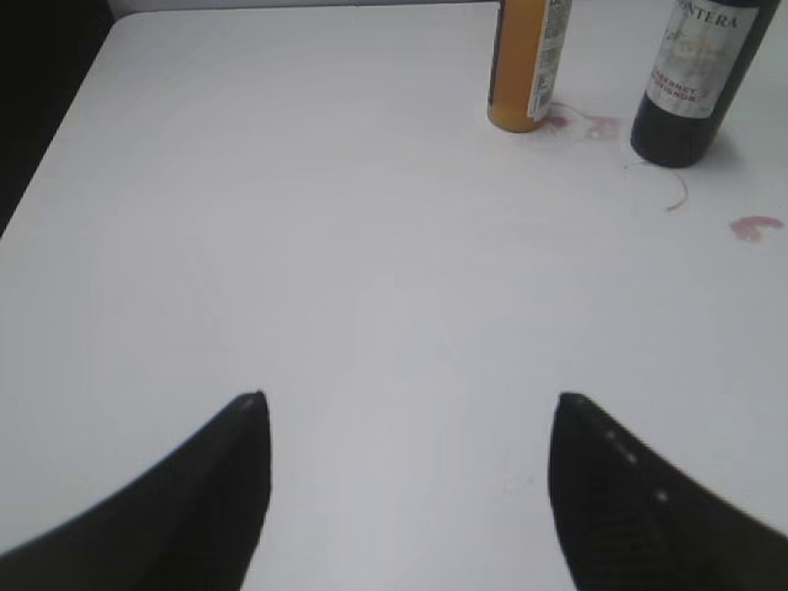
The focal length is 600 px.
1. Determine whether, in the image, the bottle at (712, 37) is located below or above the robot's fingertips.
The bottle at (712, 37) appears above the robot's fingertips in the image.
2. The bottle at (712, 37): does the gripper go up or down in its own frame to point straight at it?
In the tool frame, pointing straight at the bottle at (712, 37) requires the gripper to move up.
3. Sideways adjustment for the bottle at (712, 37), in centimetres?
19 centimetres right to line up with the bottle at (712, 37).
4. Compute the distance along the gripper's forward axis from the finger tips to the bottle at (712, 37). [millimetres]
The bottle at (712, 37) is 312 millimetres ahead.
